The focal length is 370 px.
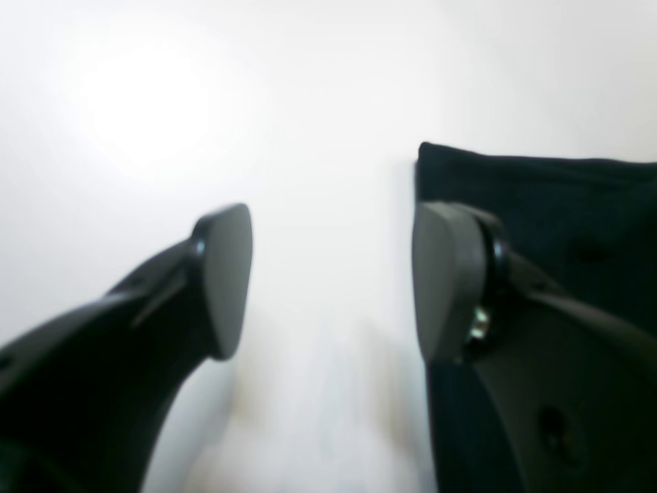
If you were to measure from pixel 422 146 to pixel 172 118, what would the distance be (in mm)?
127

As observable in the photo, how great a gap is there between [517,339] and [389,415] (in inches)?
5.27

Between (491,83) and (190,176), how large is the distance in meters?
0.189

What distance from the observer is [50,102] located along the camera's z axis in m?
0.158

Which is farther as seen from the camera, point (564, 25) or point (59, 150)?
point (564, 25)

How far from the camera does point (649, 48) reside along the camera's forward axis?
0.953ft

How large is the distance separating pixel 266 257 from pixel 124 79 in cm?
10.2

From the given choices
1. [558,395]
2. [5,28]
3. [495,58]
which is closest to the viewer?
[558,395]

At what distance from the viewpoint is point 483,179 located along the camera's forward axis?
0.202 m

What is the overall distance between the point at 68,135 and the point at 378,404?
18.8cm

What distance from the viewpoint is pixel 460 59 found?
8.93 inches

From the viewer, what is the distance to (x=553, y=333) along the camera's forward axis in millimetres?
66

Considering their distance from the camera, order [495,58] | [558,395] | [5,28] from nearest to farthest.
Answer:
1. [558,395]
2. [5,28]
3. [495,58]

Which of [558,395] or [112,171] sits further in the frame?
[112,171]

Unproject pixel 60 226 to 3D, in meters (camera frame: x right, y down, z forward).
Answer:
(-0.110, -0.008, 0.155)

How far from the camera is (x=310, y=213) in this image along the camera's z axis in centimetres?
18.8

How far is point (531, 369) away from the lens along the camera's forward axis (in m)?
0.071

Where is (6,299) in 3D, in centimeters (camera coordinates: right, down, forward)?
(-12.6, 2.1, 14.7)

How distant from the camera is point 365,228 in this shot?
0.196m

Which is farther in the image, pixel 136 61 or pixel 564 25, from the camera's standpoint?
pixel 564 25

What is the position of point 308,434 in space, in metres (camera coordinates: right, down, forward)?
(-0.010, 0.090, 0.177)

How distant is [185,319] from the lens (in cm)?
8.2

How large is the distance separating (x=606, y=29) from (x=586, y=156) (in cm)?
11.1
